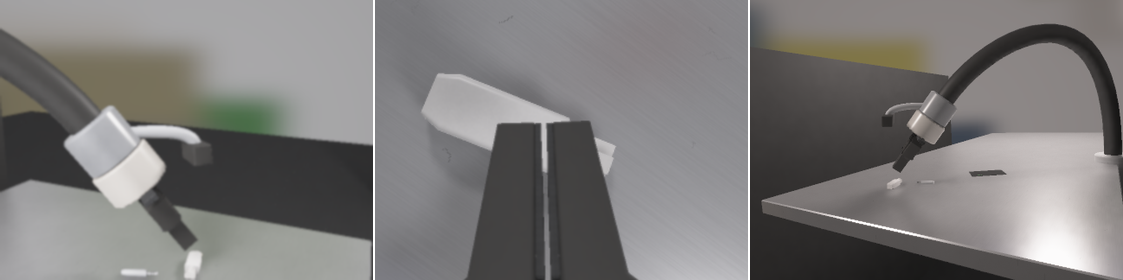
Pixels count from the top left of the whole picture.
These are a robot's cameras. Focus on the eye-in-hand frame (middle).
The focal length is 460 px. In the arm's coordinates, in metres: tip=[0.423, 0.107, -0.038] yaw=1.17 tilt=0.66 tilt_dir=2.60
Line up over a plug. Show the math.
Plug: at (487, 107)
Spot straight below the gripper: (533, 151)
Gap right in the image ≈ -0.011 m
Gap up in the image ≈ 0.011 m
Image right, in the arm's axes = (cos(yaw), sin(yaw)) = (cos(1.17), sin(1.17)) = (0.390, 0.921)
Image up, in the arm's axes = (-sin(yaw), cos(yaw)) = (-0.921, 0.390)
Move = gap right · image right + gap up · image up = -0.011 · (0.390, 0.921) + 0.011 · (-0.921, 0.390) = (-0.014, -0.006) m
New position = tip + move = (0.423, 0.107) + (-0.014, -0.006) = (0.409, 0.101) m
Length of the move = √((-0.014)² + (-0.006)²) = 0.015 m
Lined up before the move (within 0.02 m)? 0.015 < 0.02, so yes
